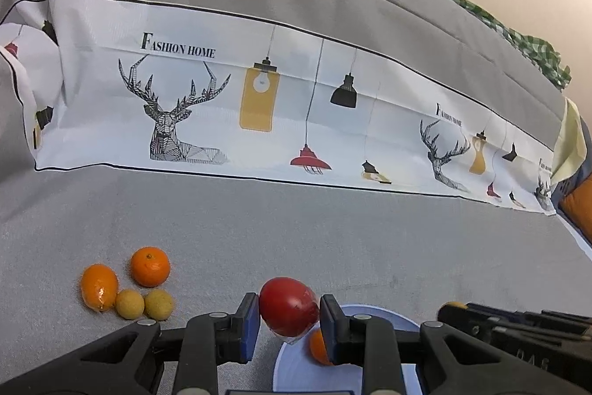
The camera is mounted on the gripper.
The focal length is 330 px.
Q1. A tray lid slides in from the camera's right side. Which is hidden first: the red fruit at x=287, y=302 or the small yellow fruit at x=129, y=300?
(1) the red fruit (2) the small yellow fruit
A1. 1

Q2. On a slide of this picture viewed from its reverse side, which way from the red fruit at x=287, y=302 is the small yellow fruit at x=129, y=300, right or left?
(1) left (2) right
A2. 2

